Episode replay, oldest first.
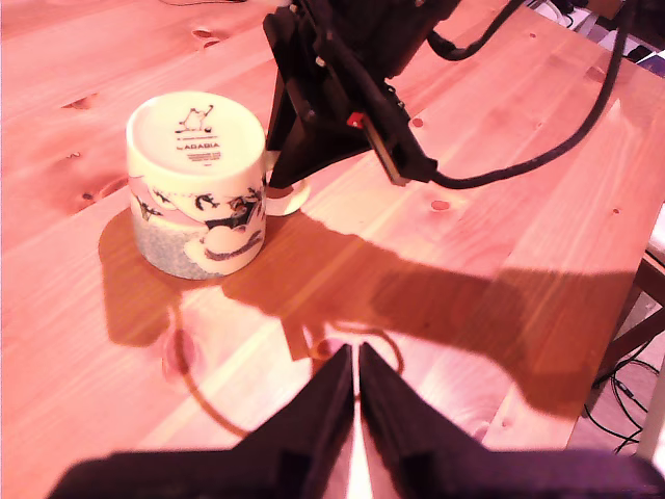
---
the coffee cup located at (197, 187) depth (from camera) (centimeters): 24.0
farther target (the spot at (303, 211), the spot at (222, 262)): spot at (303, 211)
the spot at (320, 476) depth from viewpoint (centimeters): 8.0
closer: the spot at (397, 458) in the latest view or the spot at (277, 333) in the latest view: spot at (397, 458) in the latest view
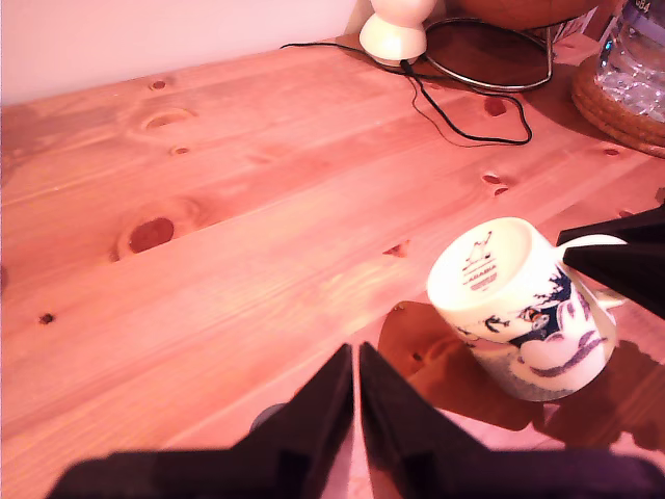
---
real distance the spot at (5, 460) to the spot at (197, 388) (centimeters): 10.3
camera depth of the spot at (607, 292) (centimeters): 26.2
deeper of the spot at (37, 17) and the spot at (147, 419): spot at (37, 17)
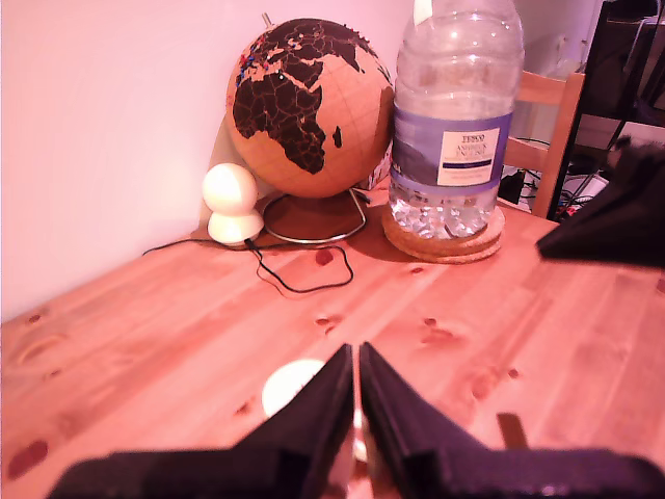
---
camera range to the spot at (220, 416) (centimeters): 45.8
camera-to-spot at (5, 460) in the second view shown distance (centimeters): 25.0
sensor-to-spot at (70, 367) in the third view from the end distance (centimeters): 24.9
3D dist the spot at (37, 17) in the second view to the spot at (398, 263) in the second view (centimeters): 38.6
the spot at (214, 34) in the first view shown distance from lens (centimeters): 45.2
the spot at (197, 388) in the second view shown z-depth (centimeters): 29.0
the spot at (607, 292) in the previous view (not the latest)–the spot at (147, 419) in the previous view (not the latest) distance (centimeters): 27.1
